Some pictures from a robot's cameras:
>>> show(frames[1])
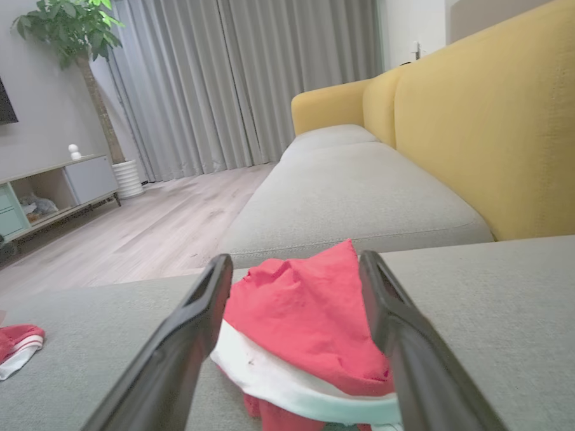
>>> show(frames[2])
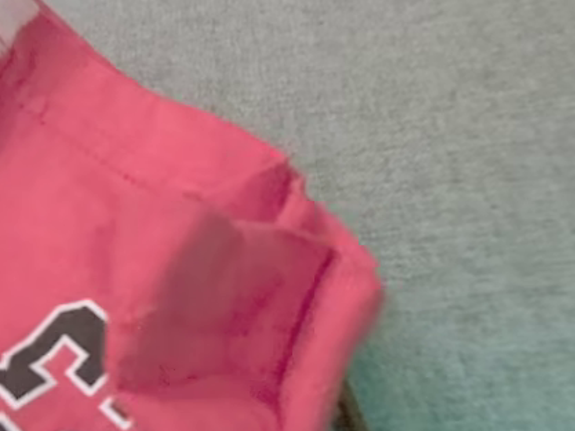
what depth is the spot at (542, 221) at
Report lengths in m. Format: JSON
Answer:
{"answer_m": 0.12}
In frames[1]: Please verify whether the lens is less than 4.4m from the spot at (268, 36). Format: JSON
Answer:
{"answer": true}
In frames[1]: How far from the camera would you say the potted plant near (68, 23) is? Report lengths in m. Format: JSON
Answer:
{"answer_m": 2.72}
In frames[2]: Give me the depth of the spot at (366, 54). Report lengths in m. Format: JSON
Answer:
{"answer_m": 0.16}
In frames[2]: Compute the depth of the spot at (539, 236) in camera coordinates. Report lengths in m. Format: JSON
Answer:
{"answer_m": 0.12}
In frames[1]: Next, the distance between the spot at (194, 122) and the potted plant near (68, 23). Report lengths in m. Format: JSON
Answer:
{"answer_m": 1.39}
